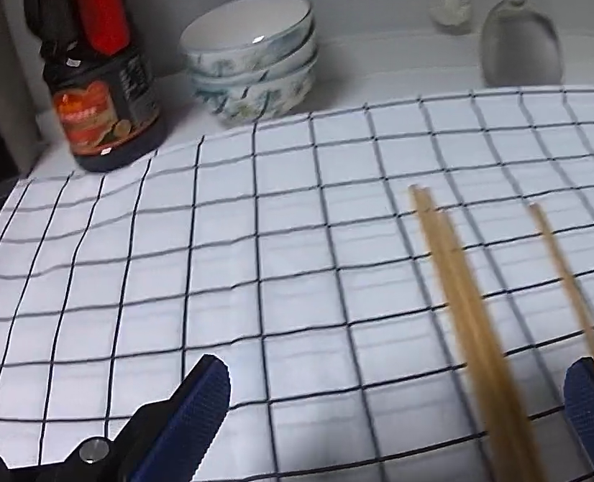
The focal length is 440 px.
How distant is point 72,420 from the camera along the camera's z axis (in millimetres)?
215

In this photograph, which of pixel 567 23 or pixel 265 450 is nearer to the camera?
pixel 265 450

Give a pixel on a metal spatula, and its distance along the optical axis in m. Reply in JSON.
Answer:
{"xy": [523, 38], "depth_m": 0.345}

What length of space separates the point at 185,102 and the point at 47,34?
0.593 feet

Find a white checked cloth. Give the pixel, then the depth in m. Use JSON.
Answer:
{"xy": [253, 261], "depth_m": 0.278}

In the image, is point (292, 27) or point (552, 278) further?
point (292, 27)

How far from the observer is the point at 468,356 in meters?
0.209

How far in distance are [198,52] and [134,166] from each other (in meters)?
0.113

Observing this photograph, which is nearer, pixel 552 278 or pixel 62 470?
pixel 62 470

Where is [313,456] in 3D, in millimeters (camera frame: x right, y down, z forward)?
(4, 100, 188)

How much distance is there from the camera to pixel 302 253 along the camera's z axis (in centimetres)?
27.7

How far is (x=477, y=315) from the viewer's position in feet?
0.735

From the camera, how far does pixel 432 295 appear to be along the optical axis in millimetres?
241

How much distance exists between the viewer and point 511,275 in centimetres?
24.1

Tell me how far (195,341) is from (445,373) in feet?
0.453

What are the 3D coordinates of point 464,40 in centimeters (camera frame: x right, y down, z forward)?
(17.7, -22.7, 43.0)

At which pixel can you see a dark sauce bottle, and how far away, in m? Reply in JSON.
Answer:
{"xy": [88, 46], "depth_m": 0.314}

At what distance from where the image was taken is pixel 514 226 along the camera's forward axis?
0.878 feet

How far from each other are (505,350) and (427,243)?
0.088 m

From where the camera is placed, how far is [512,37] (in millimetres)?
347
